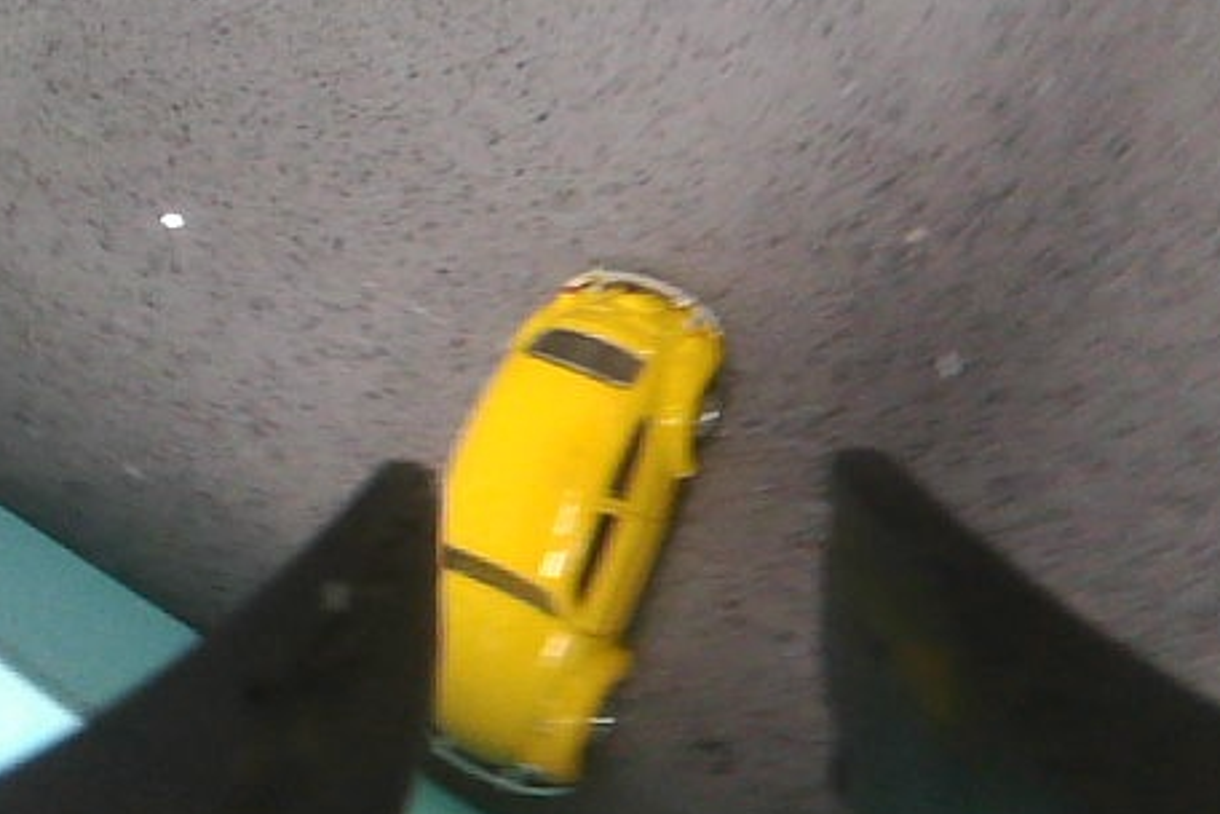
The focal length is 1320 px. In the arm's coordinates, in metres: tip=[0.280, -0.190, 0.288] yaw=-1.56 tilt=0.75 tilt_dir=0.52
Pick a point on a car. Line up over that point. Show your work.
Car: at (597, 411)
Going straight down, the gripper lands at: (940, 624)
Error right in the image ≈ -0.063 m
Error up in the image ≈ 0.041 m
Image right, in the arm's axes = (cos(yaw), sin(yaw)) = (cos(-1.56), sin(-1.56)) = (0.011, -1.000)
Image up, in the arm's axes = (-sin(yaw), cos(yaw)) = (1.000, 0.011)
Move = error right × image right + error up × image up = -0.063 × (0.011, -1.000) + 0.041 × (1.000, 0.011) = (0.040, 0.063) m
Target = tip + move = (0.280, -0.190) + (0.040, 0.063) = (0.320, -0.127) m
Distance to move = √(0.040² + 0.063²) = 0.075 m
Lined up to begin with (within 0.02 m)? 0.075 ≥ 0.02, so no
